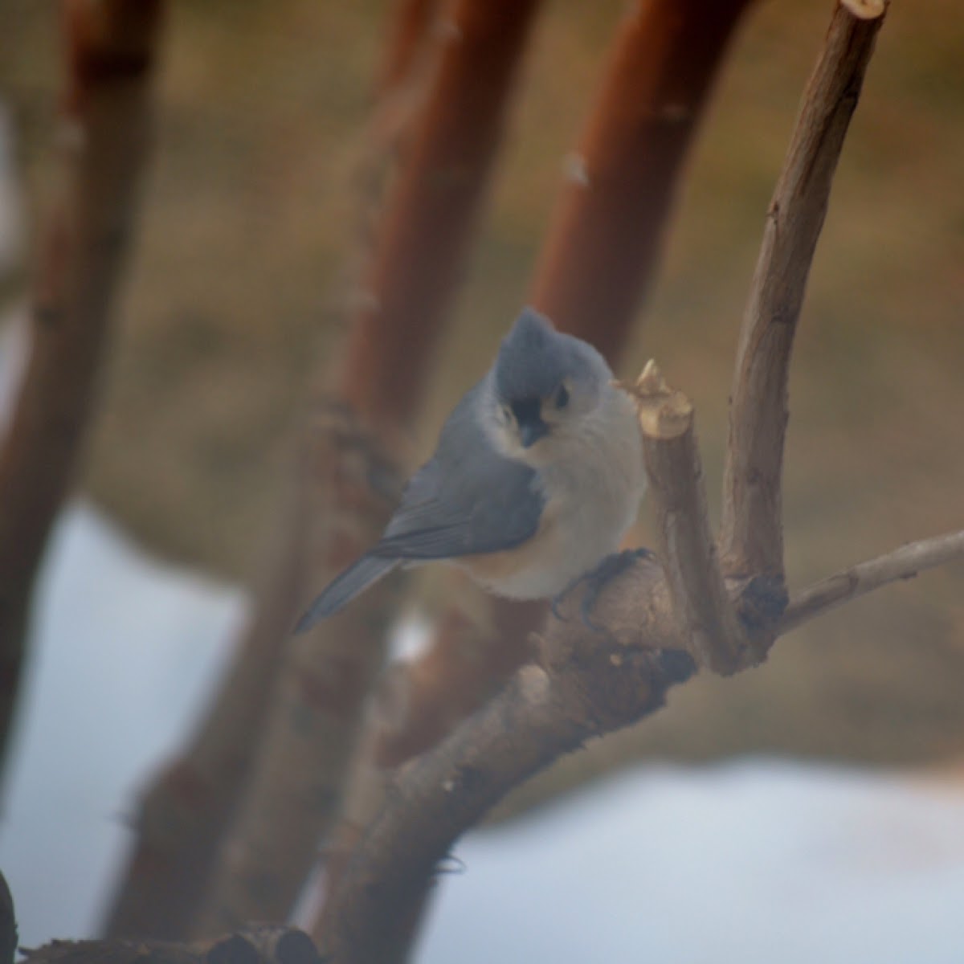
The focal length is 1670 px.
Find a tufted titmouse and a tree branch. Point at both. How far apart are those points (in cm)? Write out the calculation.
Tufted titmouse: at (519, 476), depth ≈ 50.8 cm
Tree branch: at (684, 525), depth ≈ 42.3 cm
Gap across the image ≈ 4.2 cm
Depth gap = 50.8 - 42.3 = 8.5 cm
Distance = sqrt(gap across the image^2 + depth gap^2) = sqrt(4.2^2 + 8.5^2) = 9.5 cm
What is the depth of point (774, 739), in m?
0.564
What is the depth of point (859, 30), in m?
0.407
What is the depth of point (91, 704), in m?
0.721
